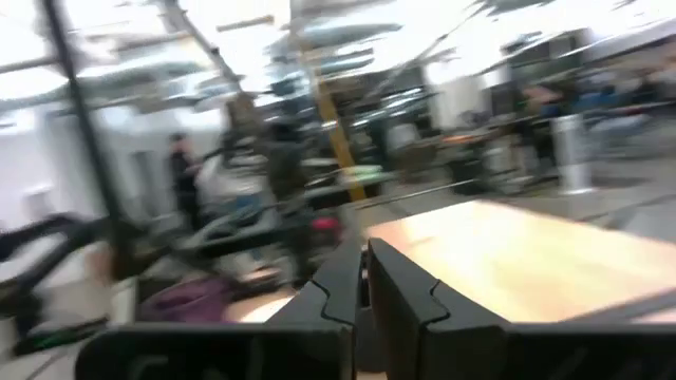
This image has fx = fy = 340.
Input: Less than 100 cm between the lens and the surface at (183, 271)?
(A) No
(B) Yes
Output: B
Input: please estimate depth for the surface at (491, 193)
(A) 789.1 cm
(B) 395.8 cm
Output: B
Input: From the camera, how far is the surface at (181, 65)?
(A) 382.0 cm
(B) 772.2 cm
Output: A
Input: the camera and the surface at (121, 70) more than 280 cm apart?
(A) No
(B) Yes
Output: B
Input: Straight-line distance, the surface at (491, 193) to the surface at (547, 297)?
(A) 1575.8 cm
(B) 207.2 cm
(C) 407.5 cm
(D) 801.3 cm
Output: C
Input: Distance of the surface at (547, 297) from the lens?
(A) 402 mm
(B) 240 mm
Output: B
